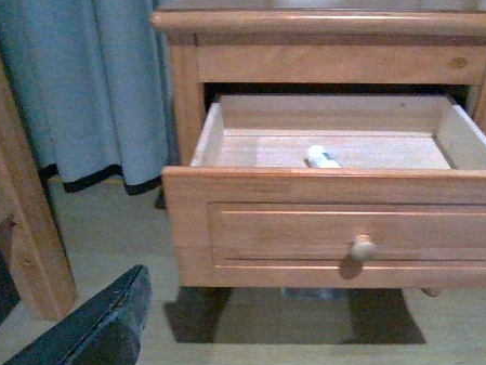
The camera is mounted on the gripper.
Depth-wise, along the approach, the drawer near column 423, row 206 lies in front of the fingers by 27.4cm.
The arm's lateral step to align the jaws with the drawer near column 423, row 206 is 12.7cm to the right.
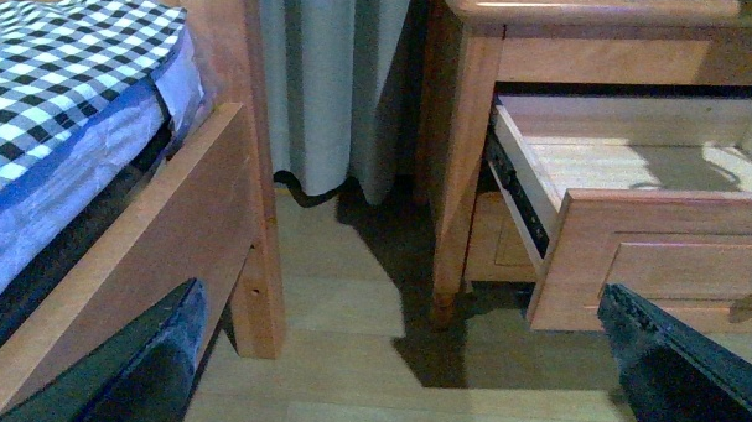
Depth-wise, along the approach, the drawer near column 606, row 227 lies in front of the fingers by 18.2cm.
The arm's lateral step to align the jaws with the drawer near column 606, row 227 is 15.0cm to the right.
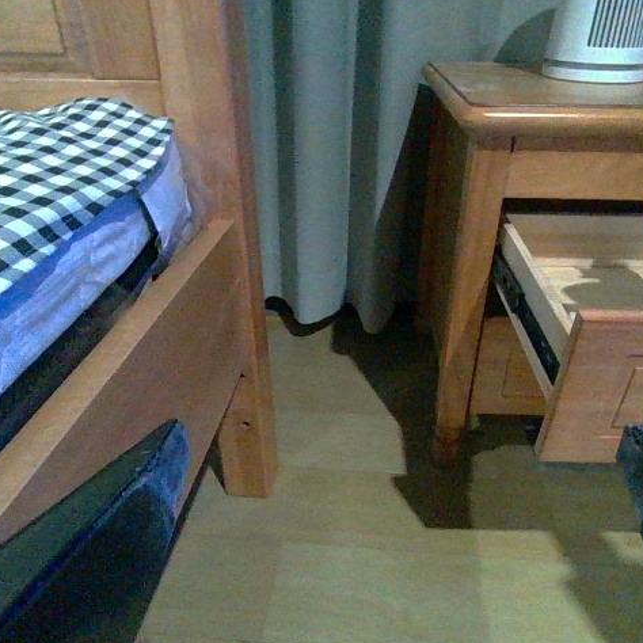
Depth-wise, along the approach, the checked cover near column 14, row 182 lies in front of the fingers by 22.7cm.
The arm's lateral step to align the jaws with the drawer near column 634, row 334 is 15.2cm to the right.
